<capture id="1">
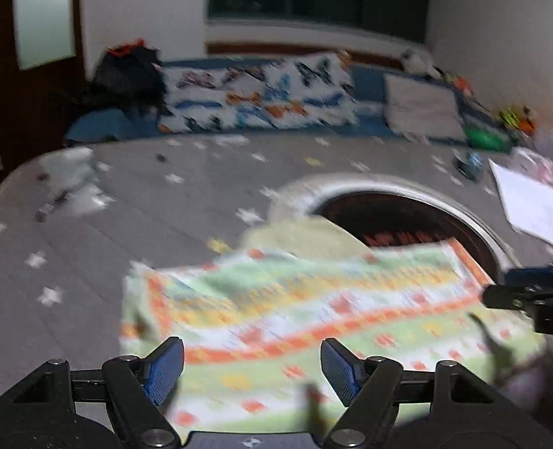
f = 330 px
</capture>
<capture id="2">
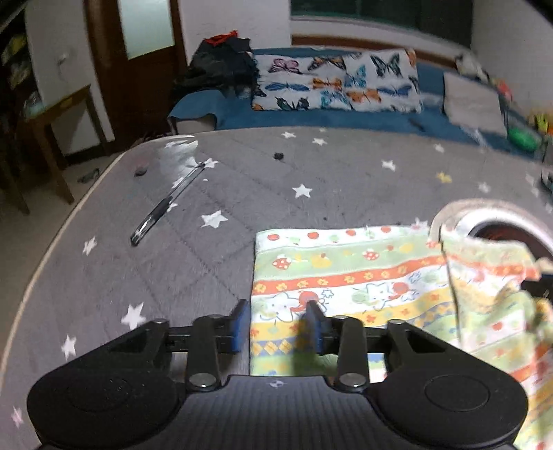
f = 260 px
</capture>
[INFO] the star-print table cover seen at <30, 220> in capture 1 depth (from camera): 306 mm
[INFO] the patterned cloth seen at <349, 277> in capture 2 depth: 195 mm
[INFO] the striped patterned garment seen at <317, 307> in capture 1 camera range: 221 mm
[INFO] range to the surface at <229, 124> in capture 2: 1197 mm
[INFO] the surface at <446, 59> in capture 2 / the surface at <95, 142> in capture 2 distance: 3288 mm
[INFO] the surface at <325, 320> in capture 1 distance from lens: 211 mm
